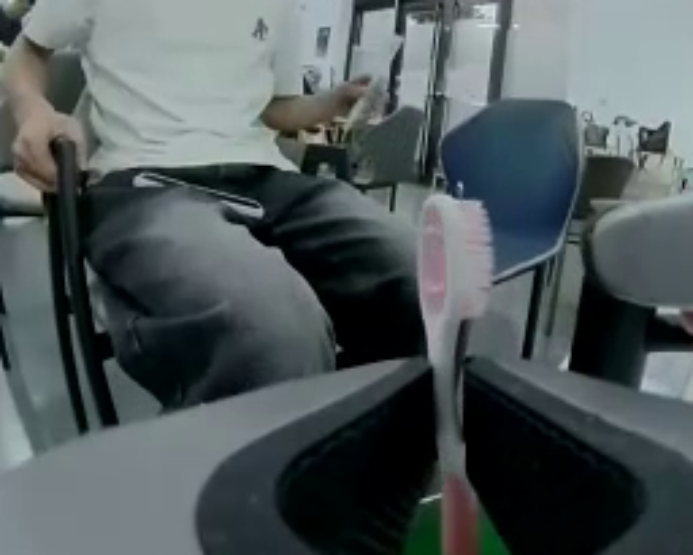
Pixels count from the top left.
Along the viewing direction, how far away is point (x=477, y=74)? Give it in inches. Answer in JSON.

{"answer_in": 163.4}

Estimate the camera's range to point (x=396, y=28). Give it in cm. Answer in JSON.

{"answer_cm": 482.4}

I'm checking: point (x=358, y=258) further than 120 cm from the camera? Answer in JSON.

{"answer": false}

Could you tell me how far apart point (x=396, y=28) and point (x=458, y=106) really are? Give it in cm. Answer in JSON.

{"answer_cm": 156.5}

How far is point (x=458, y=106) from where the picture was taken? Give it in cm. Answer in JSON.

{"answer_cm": 444.3}

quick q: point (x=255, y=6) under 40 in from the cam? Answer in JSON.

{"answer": true}

